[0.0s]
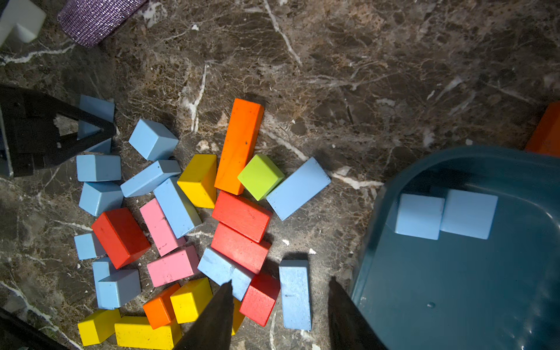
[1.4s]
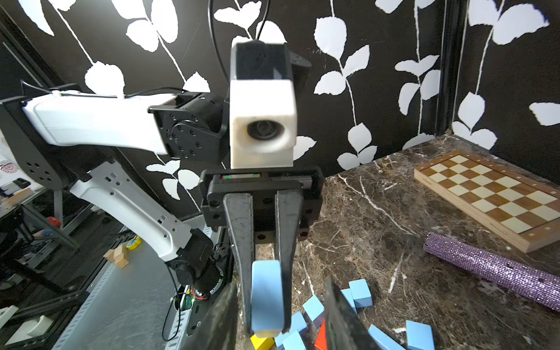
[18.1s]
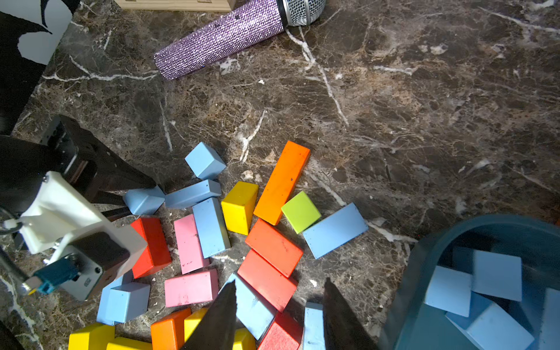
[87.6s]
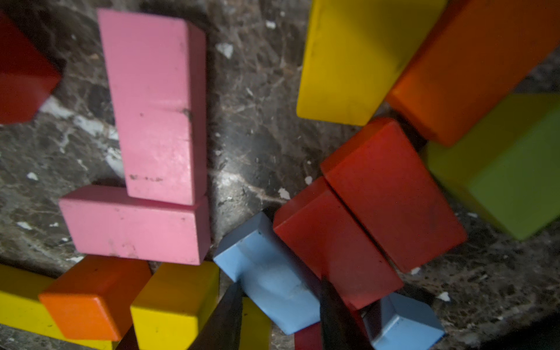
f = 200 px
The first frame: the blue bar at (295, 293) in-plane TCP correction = 17 mm to the right, 93 mm down
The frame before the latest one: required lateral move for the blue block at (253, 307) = left
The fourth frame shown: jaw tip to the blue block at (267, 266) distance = 14 mm
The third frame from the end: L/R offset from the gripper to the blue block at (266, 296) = 7 mm to the left
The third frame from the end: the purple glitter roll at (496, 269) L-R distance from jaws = 324 mm to the right
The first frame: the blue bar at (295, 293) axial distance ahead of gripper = 65 mm
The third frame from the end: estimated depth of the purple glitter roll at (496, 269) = 290 mm
